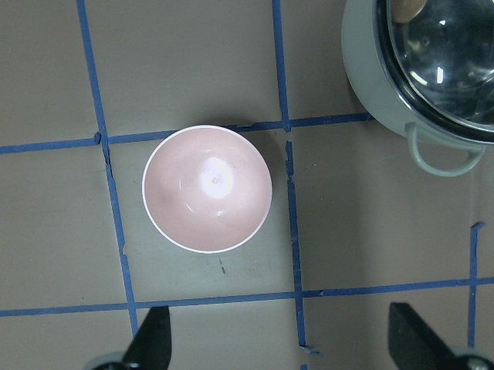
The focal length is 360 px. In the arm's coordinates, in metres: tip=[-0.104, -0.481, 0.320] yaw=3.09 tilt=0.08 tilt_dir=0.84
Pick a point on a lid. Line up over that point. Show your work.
Lid: at (441, 38)
Spot straight below the gripper: (271, 199)
Error right in the image ~ 0.189 m
Error up in the image ~ 0.176 m
Image right, in the arm's axes = (cos(yaw), sin(yaw)) = (cos(3.09), sin(3.09)) = (-0.999, 0.052)
Image up, in the arm's axes = (-sin(yaw), cos(yaw)) = (-0.052, -0.999)
Move = error right * image right + error up * image up = 0.189 * (-0.999, 0.052) + 0.176 * (-0.052, -0.999) = (-0.198, -0.166) m
New position = tip + move = (-0.104, -0.481) + (-0.198, -0.166) = (-0.302, -0.647) m
Distance to move = sqrt((-0.198)**2 + (-0.166)**2) = 0.258 m
Lined up before moving (within 0.02 m)? 0.258 >= 0.02, so no
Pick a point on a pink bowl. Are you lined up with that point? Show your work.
Pink bowl: at (208, 190)
Spot straight below the gripper: (271, 199)
Error right in the image ~ -0.081 m
Error up in the image ~ 0.000 m
Image right, in the arm's axes = (cos(yaw), sin(yaw)) = (cos(3.09), sin(3.09)) = (-0.999, 0.052)
Image up, in the arm's axes = (-sin(yaw), cos(yaw)) = (-0.052, -0.999)
Move = error right * image right + error up * image up = -0.081 * (-0.999, 0.052) + 0.000 * (-0.052, -0.999) = (0.081, -0.004) m
New position = tip + move = (-0.104, -0.481) + (0.081, -0.004) = (-0.023, -0.485) m
Distance to move = sqrt(0.081**2 + (-0.004)**2) = 0.081 m
Lined up (within 0.02 m)? 0.081 >= 0.02, so no
